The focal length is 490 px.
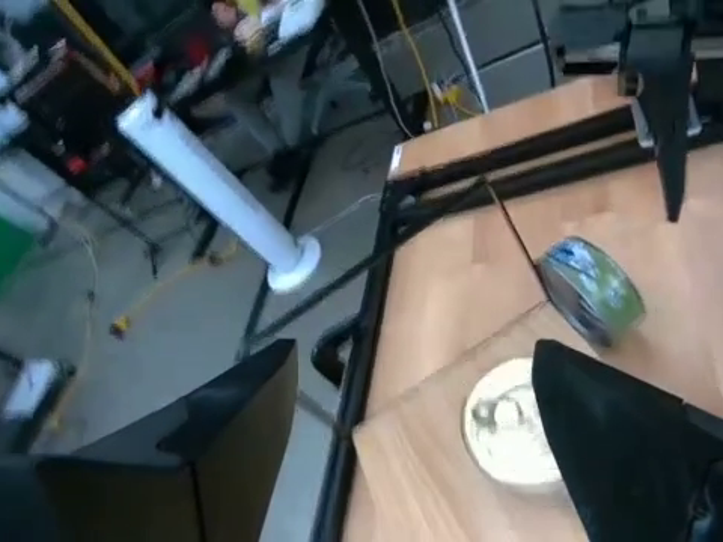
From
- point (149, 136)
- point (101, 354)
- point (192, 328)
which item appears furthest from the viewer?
point (101, 354)

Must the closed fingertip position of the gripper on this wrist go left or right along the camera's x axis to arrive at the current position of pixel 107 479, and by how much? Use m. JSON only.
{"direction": "left", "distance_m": 0.035}

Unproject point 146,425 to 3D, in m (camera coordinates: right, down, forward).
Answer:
(-0.029, 0.021, 0.066)

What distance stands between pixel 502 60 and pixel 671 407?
2.602 meters

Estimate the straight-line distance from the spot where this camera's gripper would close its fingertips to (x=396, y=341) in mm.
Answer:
392

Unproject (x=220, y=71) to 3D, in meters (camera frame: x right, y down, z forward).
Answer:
(-0.507, -0.720, 1.775)

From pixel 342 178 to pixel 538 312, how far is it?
7.129 feet

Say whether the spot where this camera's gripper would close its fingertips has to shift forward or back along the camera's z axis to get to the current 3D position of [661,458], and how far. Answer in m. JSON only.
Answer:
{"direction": "back", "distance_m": 0.044}

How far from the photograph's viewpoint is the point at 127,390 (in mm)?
2280

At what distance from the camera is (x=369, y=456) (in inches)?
14.99

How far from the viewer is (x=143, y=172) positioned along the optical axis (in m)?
4.018

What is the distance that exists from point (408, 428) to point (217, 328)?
6.410 ft

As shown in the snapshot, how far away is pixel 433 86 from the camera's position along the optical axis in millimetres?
2378

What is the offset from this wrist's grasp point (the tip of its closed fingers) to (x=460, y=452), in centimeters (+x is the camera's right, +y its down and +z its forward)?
(5.7, 10.9, 23.6)

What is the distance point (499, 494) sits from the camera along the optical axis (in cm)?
31.2

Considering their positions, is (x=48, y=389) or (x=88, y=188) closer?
(x=48, y=389)

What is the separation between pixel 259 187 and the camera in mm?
2902

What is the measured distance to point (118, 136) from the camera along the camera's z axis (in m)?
2.077

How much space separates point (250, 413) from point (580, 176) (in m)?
0.492

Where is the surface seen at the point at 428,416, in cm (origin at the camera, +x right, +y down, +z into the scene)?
(5.2, 11.3, 37.6)

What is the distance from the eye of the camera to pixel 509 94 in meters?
2.183

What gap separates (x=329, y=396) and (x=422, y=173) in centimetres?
29.7

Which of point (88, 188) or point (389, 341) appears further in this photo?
point (88, 188)

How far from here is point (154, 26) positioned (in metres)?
2.252

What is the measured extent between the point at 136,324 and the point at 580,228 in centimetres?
261.7

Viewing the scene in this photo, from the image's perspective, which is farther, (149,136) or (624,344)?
(149,136)

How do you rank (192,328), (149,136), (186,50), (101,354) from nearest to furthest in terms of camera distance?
(149,136), (186,50), (192,328), (101,354)
